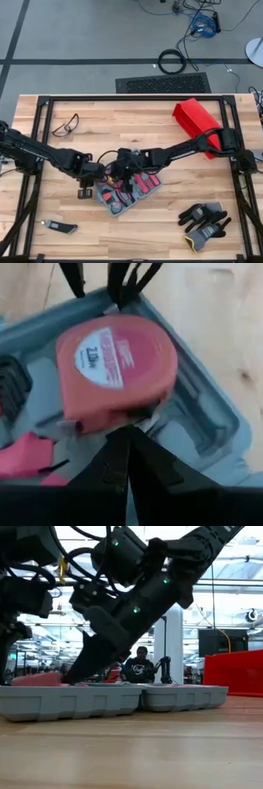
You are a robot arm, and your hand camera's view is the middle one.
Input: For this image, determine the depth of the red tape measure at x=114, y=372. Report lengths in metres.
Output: Somewhere near 0.106 metres.
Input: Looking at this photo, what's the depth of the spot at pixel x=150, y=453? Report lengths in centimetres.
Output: 7.9 centimetres from the camera.
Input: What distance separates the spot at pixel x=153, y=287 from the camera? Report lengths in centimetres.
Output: 18.9 centimetres, roughly.
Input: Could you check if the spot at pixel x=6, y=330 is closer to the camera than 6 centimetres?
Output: no
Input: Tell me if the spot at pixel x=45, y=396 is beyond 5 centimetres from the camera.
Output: yes
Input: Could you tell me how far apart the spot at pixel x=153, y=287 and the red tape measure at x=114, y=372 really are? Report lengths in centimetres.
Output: About 11.3 centimetres.
